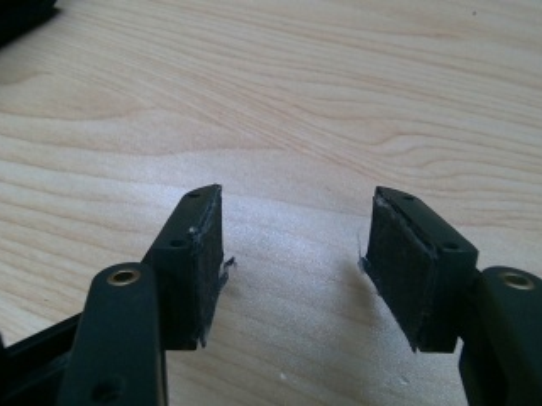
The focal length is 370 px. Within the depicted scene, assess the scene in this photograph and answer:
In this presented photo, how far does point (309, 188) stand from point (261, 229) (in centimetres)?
2.3

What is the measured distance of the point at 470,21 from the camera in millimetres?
180

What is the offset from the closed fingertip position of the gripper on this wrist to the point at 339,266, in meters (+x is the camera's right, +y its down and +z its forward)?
(0.014, 0.013, 0.003)

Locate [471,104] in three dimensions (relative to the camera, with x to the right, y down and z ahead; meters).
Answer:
(0.083, -0.041, 0.152)

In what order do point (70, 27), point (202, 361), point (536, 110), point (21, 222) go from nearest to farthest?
point (202, 361) → point (21, 222) → point (536, 110) → point (70, 27)

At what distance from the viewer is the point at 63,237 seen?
0.119m

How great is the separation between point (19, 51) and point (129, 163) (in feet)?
0.290

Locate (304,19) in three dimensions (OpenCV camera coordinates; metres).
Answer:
(0.016, -0.090, 0.179)

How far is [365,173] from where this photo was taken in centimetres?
13.3

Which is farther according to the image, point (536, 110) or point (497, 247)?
point (536, 110)

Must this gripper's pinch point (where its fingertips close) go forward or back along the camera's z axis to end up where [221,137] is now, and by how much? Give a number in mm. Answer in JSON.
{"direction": "forward", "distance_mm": 28}

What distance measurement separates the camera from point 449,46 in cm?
17.0

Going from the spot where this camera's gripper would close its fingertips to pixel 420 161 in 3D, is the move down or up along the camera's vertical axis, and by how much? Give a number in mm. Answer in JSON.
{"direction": "up", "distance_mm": 22}

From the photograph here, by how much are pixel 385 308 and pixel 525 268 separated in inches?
1.90

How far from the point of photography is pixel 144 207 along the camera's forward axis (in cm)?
12.5

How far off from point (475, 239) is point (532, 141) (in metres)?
0.054

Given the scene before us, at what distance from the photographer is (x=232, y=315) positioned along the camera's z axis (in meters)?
0.107

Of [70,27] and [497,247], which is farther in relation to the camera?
[70,27]

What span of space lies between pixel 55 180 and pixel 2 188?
0.71 inches

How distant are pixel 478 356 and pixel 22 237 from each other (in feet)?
0.427

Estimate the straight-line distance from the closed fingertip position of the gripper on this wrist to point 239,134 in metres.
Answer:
0.048

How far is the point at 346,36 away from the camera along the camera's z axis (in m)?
0.173

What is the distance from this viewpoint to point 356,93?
154 mm

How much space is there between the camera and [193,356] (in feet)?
0.333

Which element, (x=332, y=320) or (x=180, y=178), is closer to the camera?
(x=332, y=320)

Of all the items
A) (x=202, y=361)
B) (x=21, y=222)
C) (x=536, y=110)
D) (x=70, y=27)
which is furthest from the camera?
(x=70, y=27)

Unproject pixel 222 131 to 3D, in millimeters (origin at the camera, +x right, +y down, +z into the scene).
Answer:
(-19, -28, 142)
